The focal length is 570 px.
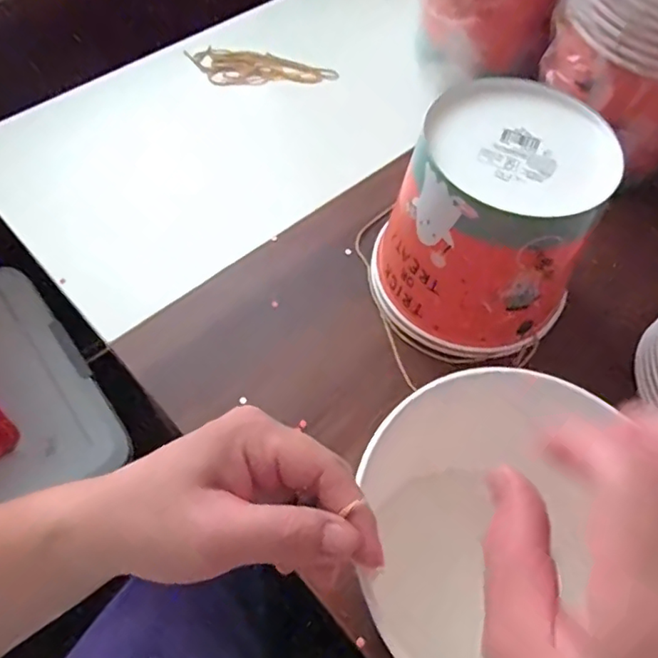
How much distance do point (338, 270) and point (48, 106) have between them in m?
0.36

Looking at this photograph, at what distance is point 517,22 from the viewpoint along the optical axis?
550 millimetres

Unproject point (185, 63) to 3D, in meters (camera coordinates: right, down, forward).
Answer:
(-0.158, -0.293, 0.638)

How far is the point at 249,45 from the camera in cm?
65.9

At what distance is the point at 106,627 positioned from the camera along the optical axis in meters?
0.54

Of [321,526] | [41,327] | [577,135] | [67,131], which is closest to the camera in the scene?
[321,526]

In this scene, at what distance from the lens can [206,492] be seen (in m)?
0.22

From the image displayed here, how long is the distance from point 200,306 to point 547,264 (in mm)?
268

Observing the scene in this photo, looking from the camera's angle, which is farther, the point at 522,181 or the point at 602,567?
the point at 522,181

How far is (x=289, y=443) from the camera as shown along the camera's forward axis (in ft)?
0.75

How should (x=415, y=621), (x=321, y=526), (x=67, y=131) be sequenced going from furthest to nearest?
(x=67, y=131) > (x=415, y=621) > (x=321, y=526)

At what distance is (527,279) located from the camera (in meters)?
0.38

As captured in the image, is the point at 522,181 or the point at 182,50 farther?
the point at 182,50

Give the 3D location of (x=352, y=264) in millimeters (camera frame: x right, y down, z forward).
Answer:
(21, -57, 498)

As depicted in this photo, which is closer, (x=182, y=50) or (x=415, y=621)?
(x=415, y=621)

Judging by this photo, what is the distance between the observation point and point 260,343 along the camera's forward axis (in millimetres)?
464

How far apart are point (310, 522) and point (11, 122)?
1.799 feet

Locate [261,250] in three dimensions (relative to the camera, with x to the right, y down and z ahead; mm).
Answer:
(-59, -69, 501)

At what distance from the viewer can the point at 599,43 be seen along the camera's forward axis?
444mm

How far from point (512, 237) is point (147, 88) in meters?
0.46

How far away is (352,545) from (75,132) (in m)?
0.55

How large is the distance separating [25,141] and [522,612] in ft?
2.03

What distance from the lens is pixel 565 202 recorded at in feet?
1.15
